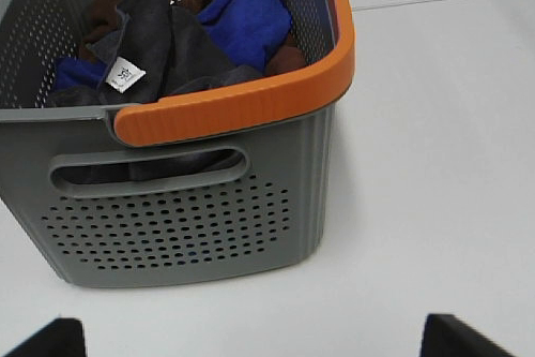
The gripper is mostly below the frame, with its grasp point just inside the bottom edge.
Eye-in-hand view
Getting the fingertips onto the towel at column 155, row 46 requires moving 79 millimeters to the left, 45 millimeters up and 390 millimeters forward.
